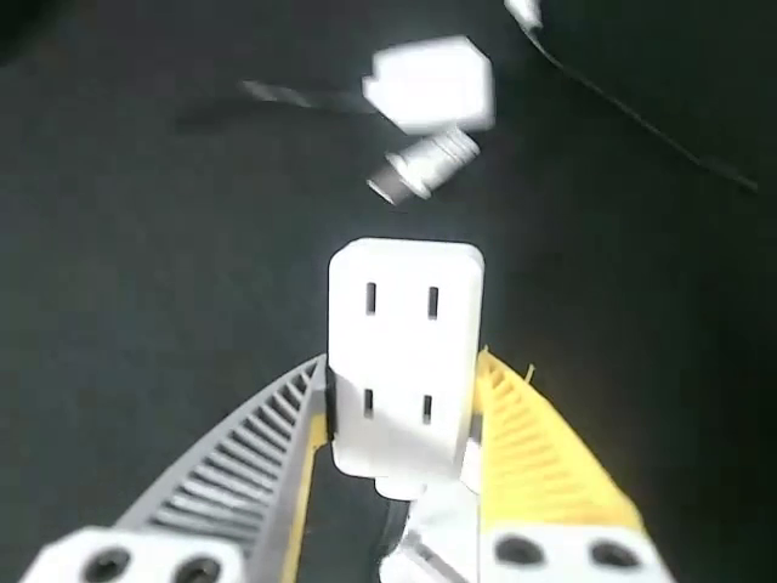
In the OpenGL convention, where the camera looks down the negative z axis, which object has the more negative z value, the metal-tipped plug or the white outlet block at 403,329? the metal-tipped plug
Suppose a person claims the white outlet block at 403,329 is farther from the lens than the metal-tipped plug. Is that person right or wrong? wrong
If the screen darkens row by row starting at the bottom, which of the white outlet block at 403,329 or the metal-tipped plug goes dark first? the white outlet block
